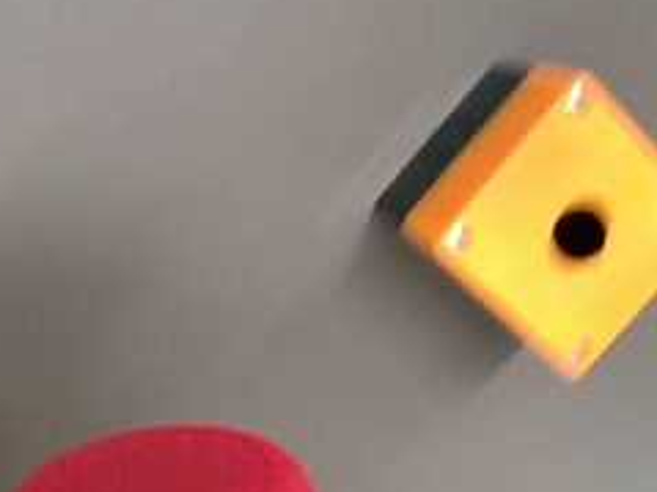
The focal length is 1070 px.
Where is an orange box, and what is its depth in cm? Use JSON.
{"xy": [542, 196], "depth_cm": 35.2}
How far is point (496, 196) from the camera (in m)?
0.35
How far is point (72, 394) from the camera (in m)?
0.40
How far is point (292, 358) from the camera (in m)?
0.42
